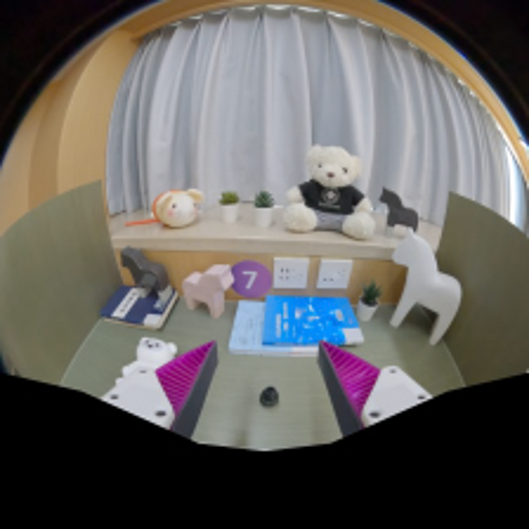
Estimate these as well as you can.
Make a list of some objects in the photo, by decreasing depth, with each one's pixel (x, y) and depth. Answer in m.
small potted plant: [227, 199], 0.596 m
small potted plant: [263, 199], 0.550 m
white wall socket: [289, 272], 0.533 m
plush mouse toy: [171, 209], 0.526 m
white wall socket: [331, 272], 0.525 m
white teddy bear: [329, 199], 0.517 m
dark gray horse figurine: [397, 213], 0.510 m
dark blue notebook: [126, 305], 0.498 m
small potted plant: [367, 305], 0.492 m
blue book: [289, 319], 0.491 m
small black object: [145, 272], 0.487 m
pink animal figurine: [209, 286], 0.478 m
light blue book: [246, 329], 0.477 m
white horse figurine: [426, 286], 0.383 m
white bear figurine: [152, 353], 0.337 m
small black object: [270, 395], 0.292 m

